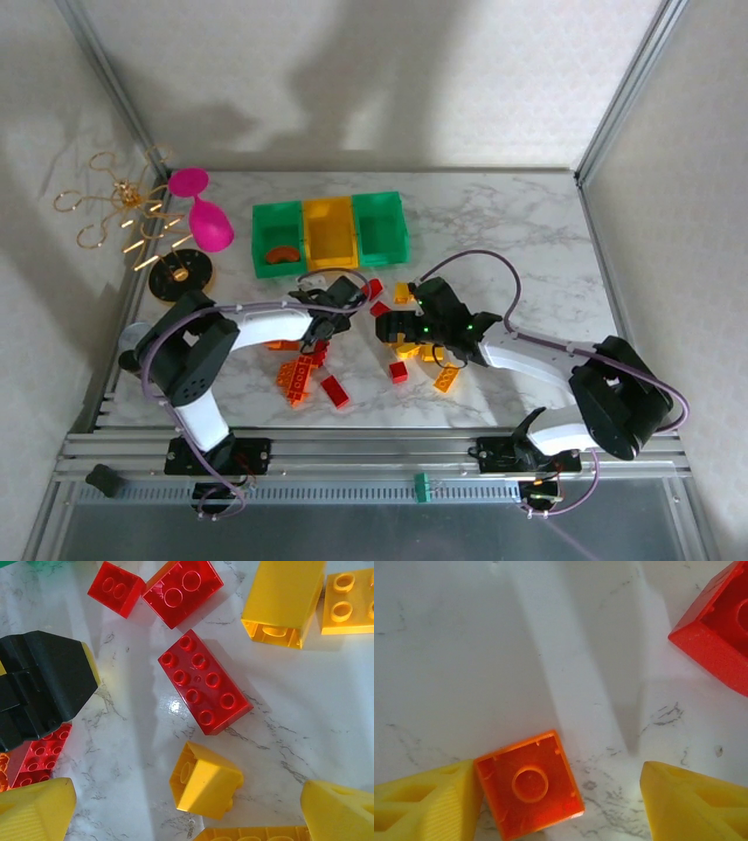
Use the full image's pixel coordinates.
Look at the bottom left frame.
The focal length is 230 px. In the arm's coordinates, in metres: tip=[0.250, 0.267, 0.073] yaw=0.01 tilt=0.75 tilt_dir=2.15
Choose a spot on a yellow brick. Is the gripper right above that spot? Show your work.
Yellow brick: at (206, 786)
Spot straight below the gripper: (219, 779)
Gap right in the image ≈ -0.007 m
Gap up in the image ≈ -0.004 m
Image right, in the arm's axes = (cos(yaw), sin(yaw)) = (cos(0.01), sin(0.01)) = (1.000, 0.010)
Image up, in the arm's axes = (-sin(yaw), cos(yaw)) = (-0.010, 1.000)
Move = gap right · image right + gap up · image up = -0.007 · (1.000, 0.010) + (-0.004) · (-0.010, 1.000) = (-0.007, -0.004) m
Goal = tip + move = (0.250, 0.267) + (-0.007, -0.004) = (0.243, 0.263) m
Length of the move = √((-0.007)² + (-0.004)²) = 0.008 m
Lined up (within 0.02 m)? 0.008 < 0.02, so yes
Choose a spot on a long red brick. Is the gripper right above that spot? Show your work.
Long red brick: at (204, 680)
Spot straight below the gripper: (219, 779)
Gap right in the image ≈ -0.007 m
Gap up in the image ≈ 0.057 m
Image right, in the arm's axes = (cos(yaw), sin(yaw)) = (cos(0.01), sin(0.01)) = (1.000, 0.010)
Image up, in the arm's axes = (-sin(yaw), cos(yaw)) = (-0.010, 1.000)
Move = gap right · image right + gap up · image up = -0.007 · (1.000, 0.010) + 0.057 · (-0.010, 1.000) = (-0.008, 0.057) m
Goal = tip + move = (0.250, 0.267) + (-0.008, 0.057) = (0.242, 0.324) m
Length of the move = √((-0.008)² + 0.057²) = 0.058 m
Lined up (within 0.02 m)? 0.058 ≥ 0.02, so no
